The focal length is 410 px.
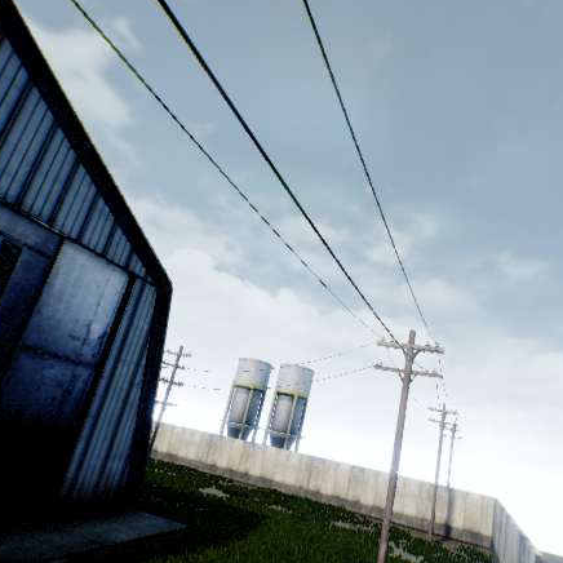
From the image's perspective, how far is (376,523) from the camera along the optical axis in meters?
29.8

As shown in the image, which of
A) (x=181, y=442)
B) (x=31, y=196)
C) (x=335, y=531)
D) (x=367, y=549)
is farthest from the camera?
(x=181, y=442)

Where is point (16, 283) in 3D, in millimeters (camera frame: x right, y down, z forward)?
(-9079, 182, 15712)

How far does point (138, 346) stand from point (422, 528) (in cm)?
2672

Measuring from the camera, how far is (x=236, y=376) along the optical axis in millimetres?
50407

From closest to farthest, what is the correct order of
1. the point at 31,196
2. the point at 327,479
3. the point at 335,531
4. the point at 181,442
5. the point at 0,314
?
the point at 0,314 → the point at 31,196 → the point at 335,531 → the point at 327,479 → the point at 181,442

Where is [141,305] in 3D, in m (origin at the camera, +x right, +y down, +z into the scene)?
(-6.58, 1.28, 20.92)

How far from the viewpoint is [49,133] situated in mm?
16802

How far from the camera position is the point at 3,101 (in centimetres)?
1540

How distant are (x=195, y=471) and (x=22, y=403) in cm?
2752

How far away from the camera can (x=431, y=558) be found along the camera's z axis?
22.3 meters

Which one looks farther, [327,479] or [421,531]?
[327,479]

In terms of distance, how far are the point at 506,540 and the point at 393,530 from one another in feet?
38.0

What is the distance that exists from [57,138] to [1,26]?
3522mm

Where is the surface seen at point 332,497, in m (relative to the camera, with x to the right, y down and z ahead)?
(4.61, 19.11, 34.79)

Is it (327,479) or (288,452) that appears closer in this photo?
(327,479)

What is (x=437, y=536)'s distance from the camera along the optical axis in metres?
30.1

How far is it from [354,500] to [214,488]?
11804 mm

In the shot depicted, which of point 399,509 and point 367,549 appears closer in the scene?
point 367,549

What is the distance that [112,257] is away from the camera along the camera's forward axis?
19399 mm

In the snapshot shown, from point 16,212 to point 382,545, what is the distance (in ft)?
53.6

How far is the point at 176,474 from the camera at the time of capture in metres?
35.6

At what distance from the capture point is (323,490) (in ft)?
116
